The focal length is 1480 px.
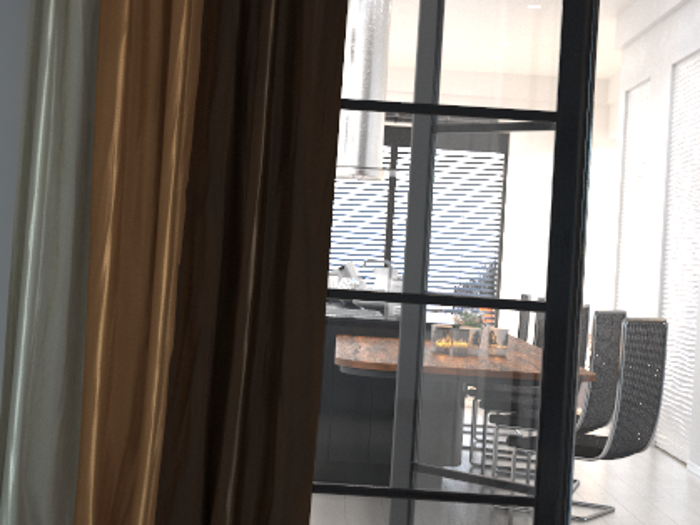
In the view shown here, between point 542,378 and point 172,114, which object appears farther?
point 542,378

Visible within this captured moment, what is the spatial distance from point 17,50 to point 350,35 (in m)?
0.89

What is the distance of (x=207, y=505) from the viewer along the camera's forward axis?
3.70 m

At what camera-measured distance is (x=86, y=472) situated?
3615mm

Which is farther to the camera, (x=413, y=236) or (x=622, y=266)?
(x=622, y=266)

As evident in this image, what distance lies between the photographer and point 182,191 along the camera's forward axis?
371cm

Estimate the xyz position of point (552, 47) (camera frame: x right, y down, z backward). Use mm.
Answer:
(548, -583, -4007)

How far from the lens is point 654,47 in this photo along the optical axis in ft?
36.6

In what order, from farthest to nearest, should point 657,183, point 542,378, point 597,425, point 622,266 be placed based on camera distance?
point 622,266
point 657,183
point 597,425
point 542,378

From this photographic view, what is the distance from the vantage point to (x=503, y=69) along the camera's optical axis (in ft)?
13.1

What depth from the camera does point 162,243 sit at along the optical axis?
364 cm

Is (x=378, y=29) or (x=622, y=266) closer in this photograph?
(x=378, y=29)

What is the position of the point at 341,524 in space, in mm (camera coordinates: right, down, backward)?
(-23, 701, -4009)

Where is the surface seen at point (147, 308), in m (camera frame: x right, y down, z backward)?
(-0.50, 0.11, -3.69)

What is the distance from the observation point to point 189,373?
3.68 metres

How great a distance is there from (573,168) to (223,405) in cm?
114

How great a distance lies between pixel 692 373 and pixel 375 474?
593 cm

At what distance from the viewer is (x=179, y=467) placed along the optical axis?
3674mm

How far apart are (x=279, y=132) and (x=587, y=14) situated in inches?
37.1

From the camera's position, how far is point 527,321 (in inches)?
158

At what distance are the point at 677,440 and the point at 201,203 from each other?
22.3 feet

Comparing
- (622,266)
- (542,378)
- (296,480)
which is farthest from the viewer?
(622,266)

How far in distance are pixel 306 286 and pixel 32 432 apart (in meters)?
0.78
